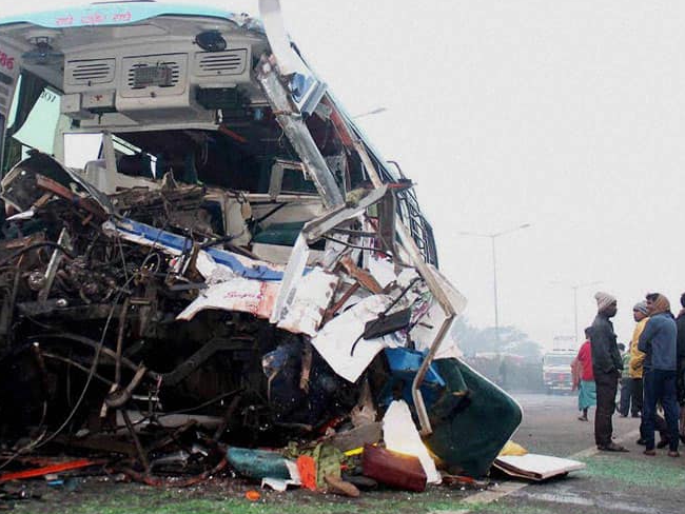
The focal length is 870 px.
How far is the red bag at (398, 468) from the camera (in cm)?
462.9
